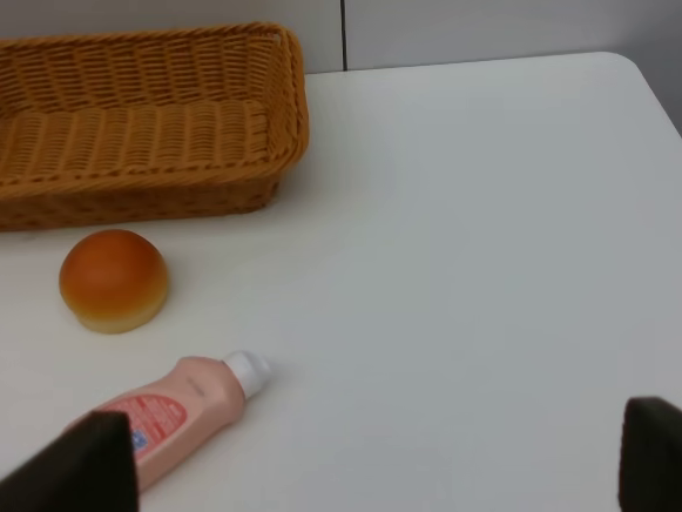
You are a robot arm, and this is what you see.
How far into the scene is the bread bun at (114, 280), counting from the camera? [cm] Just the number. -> 45.4
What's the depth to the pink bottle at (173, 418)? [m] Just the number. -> 0.391
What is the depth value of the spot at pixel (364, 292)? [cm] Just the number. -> 48.6
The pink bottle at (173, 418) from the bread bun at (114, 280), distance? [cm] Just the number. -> 11.0
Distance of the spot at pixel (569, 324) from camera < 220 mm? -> no
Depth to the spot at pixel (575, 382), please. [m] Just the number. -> 0.429
